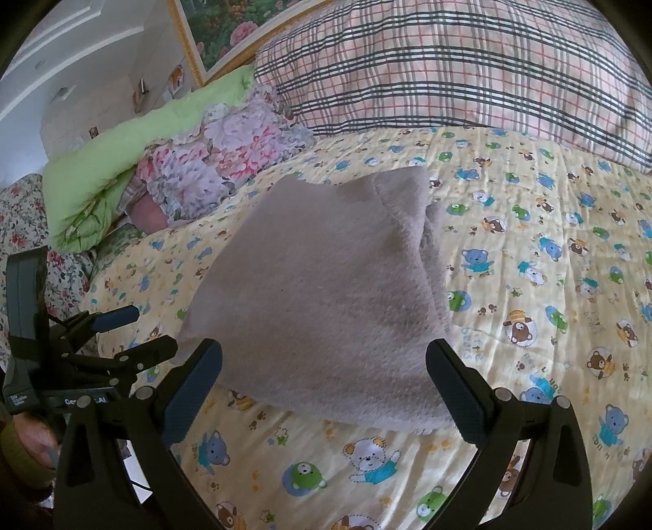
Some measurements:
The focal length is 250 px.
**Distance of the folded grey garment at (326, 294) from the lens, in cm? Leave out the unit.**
17.2

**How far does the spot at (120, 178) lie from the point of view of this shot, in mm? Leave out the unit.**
428

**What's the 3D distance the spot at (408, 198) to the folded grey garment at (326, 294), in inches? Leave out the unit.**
4.8

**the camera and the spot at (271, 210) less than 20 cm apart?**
nope

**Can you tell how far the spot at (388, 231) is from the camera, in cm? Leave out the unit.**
18.9

